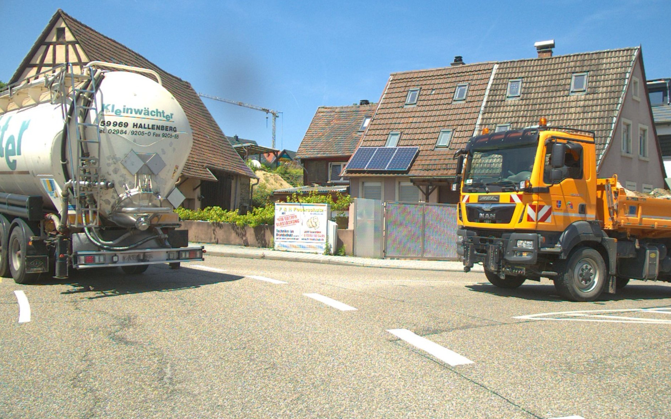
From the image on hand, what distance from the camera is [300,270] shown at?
14431 millimetres

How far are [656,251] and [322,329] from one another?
25.2ft

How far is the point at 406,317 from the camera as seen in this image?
784cm

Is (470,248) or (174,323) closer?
(174,323)

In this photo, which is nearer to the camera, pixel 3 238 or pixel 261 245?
pixel 3 238

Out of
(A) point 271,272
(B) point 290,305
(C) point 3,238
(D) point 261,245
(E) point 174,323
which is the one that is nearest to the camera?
(E) point 174,323

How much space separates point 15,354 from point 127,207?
150 inches

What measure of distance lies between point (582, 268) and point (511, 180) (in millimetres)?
1875

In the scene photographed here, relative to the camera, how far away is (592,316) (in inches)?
335

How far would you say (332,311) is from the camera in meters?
8.28

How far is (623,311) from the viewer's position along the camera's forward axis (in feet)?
30.4

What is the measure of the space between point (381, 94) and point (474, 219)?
1805cm

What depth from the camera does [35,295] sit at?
999 cm

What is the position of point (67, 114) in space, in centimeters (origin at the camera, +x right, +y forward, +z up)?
(-420, 912, 142)

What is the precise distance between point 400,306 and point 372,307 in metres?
0.45

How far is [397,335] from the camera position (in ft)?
21.9

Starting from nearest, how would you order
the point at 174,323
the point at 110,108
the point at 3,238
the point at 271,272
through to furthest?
the point at 174,323, the point at 110,108, the point at 3,238, the point at 271,272

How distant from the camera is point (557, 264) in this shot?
10.4 m

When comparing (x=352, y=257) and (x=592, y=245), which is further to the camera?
(x=352, y=257)

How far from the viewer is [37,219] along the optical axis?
1027cm

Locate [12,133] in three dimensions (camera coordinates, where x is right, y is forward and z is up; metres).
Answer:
(-6.14, 11.11, 1.38)

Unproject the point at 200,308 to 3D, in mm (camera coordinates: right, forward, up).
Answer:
(-1974, 8489, -1375)

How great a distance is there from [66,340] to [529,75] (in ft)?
76.2
